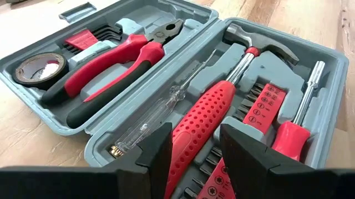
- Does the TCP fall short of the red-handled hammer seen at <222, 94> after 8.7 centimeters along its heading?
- no
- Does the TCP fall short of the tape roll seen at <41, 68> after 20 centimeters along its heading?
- no
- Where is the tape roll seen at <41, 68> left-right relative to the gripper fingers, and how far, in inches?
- 5.4 inches to the left
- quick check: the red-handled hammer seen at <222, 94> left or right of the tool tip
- right
